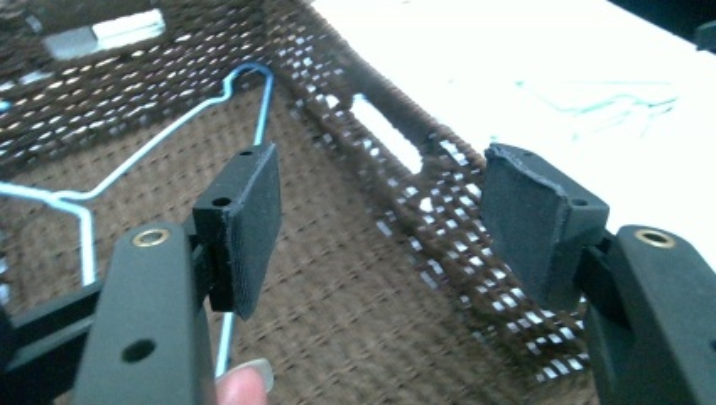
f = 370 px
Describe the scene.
A gripper with dark jaws is held over a brown woven basket with handle openings in its sides. A light blue wire hanger lies in the basket, and a fingertip shows at the bottom edge. The area outside the basket is very bright and washed out, with faint wire shapes visible.
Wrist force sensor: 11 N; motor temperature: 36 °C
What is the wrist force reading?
11 N
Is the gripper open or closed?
The gripper is open.
quick q: the point at column 61, row 167 farther from cam than the basket floor located at column 355, row 321? Yes or no?
yes
What's the range from the camera to the point at column 78, row 157 in centimetres?
30.5
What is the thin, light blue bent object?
A wire clothes hanger
